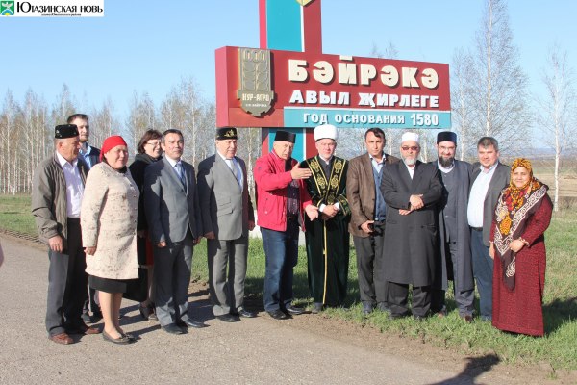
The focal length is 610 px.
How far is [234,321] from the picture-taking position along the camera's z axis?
6121mm

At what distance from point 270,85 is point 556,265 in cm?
559

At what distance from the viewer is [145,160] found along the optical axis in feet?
20.9

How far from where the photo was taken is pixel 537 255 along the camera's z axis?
5309mm

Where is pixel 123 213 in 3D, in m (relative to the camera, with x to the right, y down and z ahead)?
(-1.42, 0.18, 5.29)

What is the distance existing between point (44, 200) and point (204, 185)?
5.10 ft

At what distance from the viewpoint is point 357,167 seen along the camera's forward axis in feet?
21.4

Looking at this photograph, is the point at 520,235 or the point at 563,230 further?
the point at 563,230

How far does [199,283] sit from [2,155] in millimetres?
50849

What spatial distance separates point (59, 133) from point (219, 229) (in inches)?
69.6

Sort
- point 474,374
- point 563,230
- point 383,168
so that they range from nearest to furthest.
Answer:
point 474,374 < point 383,168 < point 563,230

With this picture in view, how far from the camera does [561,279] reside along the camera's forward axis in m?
8.31

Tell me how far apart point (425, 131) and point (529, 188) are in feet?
81.7

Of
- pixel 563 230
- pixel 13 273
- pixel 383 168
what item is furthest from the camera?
pixel 563 230

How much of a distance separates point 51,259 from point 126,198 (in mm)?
942

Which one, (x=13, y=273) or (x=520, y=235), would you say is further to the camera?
(x=13, y=273)

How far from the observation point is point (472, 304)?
6.23m

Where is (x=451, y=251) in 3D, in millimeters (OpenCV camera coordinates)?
(1681, 610, 6336)

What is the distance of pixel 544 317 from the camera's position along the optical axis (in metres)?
6.12

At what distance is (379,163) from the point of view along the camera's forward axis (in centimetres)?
660

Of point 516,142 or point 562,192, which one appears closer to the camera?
point 516,142

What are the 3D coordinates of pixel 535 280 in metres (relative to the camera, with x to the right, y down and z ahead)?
(2.12, 0.76, 5.29)

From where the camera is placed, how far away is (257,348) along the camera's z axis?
5.14m
